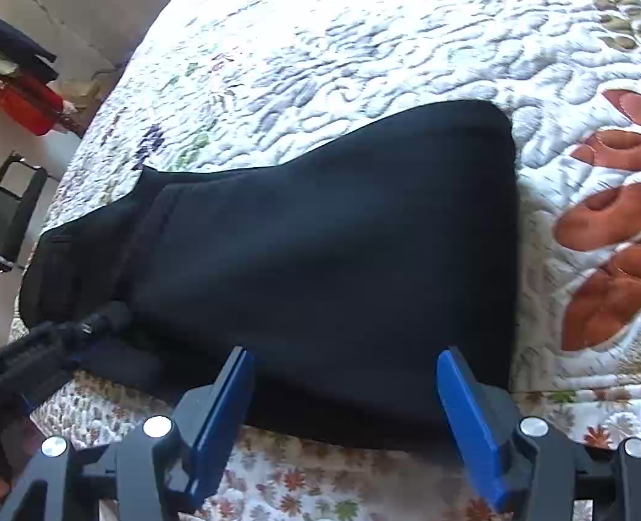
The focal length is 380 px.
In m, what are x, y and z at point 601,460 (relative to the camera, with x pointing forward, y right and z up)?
(0.059, 0.064, -0.047)

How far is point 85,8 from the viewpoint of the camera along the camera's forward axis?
1.74m

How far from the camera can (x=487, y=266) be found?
142mm

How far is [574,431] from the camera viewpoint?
0.12 meters

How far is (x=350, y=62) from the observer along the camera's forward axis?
0.28m

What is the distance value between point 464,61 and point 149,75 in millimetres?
695

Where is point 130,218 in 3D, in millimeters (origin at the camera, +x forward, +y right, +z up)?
(348, -195, 43)

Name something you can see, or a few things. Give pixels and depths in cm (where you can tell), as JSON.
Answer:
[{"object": "loaded coat rack", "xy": [10, 64]}, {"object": "quilt", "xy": [467, 16], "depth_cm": 23.2}]

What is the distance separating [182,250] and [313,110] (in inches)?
5.87

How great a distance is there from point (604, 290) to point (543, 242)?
0.123 feet

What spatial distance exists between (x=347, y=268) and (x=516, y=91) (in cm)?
14.7

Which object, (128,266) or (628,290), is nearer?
(628,290)

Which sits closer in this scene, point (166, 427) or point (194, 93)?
point (166, 427)

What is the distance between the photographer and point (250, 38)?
17.70 inches

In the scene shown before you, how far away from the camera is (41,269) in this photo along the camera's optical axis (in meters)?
0.41

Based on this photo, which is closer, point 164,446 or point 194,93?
point 164,446

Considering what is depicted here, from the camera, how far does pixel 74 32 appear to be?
6.151ft

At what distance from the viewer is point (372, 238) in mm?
163
